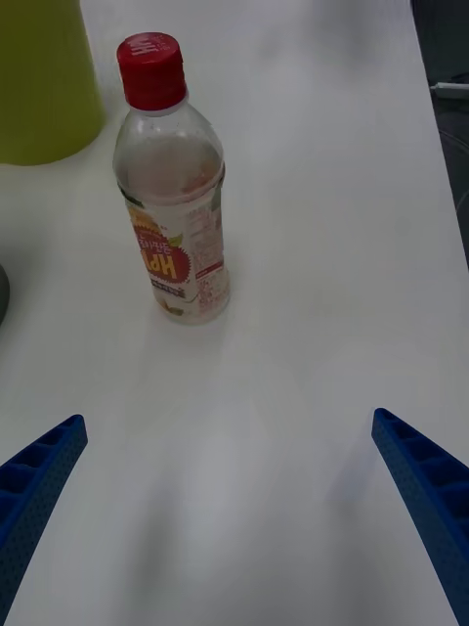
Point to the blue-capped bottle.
not in the image
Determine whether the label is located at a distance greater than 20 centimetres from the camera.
yes
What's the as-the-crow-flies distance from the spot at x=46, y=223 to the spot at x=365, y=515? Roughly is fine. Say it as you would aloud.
forty centimetres
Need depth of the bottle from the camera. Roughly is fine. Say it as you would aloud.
twenty-two centimetres
